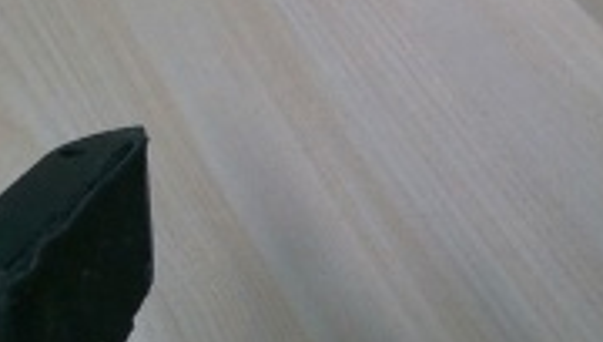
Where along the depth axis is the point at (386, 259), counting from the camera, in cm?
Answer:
14.7 cm
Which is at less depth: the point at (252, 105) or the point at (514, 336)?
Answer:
the point at (514, 336)
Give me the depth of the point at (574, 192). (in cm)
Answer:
14.9 cm
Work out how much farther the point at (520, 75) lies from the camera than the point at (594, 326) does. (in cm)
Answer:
2.5 cm
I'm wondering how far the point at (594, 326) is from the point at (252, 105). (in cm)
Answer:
8.5 cm
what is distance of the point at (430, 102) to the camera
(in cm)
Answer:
16.1 cm
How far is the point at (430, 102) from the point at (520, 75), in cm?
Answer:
2.2 cm
